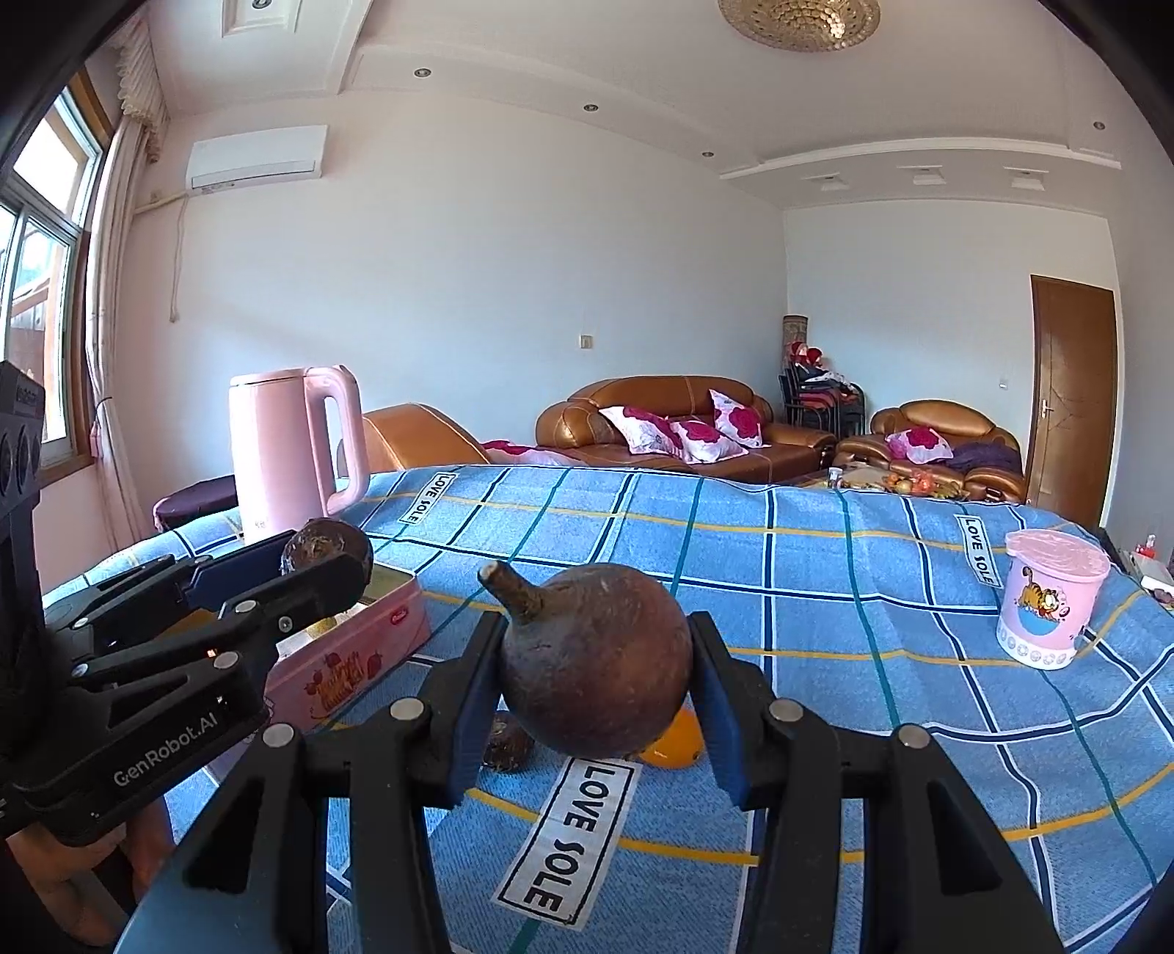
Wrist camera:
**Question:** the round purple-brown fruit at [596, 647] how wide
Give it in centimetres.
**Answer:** 4.3 cm.

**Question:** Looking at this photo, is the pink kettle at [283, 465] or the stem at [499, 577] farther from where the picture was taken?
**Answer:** The pink kettle.

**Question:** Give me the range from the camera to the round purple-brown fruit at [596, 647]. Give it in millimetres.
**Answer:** 89 mm.

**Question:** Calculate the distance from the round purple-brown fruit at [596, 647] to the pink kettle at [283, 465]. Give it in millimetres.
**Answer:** 484 mm.

